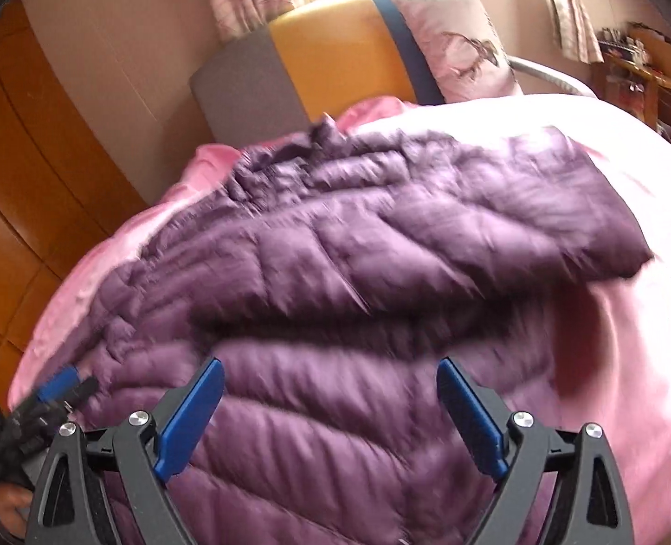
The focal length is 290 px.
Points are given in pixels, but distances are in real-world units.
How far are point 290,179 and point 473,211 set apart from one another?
238mm

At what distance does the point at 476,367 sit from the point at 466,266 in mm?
55

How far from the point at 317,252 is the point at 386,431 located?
11.2cm

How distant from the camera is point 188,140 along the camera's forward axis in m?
1.205

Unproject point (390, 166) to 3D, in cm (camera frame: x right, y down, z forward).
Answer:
(5.4, -10.4, 26.3)

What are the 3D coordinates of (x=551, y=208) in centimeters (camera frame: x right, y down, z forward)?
(11.6, -3.6, 11.9)

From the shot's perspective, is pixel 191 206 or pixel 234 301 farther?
pixel 191 206

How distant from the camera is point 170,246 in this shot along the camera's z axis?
333 millimetres

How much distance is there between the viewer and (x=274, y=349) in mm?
166

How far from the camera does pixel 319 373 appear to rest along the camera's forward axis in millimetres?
150

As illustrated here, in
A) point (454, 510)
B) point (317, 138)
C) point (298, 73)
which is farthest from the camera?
point (298, 73)

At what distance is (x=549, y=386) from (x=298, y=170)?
1.096 ft

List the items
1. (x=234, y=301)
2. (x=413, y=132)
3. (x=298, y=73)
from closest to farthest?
(x=234, y=301)
(x=413, y=132)
(x=298, y=73)

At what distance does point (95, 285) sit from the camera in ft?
1.646

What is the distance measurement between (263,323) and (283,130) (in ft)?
3.129

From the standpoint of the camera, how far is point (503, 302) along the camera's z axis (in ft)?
0.469

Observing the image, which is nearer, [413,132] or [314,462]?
[314,462]

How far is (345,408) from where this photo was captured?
5.36 inches

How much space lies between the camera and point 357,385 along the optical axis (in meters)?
0.142

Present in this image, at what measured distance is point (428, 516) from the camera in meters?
0.092

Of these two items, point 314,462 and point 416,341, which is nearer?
point 314,462

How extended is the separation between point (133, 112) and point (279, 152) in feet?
4.364

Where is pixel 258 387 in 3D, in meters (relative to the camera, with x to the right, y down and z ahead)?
(-0.044, 0.066, 0.152)
